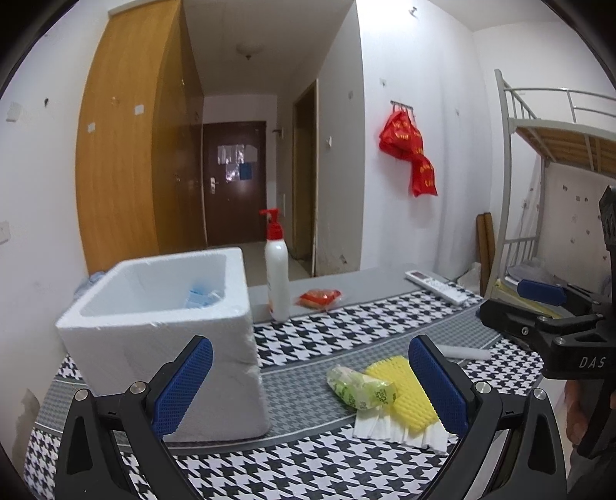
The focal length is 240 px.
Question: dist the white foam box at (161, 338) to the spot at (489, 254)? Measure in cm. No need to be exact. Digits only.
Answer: 259

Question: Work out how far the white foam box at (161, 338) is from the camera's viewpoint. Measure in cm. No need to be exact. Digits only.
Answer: 14

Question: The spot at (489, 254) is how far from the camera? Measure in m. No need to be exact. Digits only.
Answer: 1.88

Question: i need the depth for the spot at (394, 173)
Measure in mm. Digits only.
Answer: 1412

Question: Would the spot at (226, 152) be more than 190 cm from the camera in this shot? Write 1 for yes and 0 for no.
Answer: 1

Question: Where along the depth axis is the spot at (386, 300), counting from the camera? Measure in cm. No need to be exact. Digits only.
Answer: 50

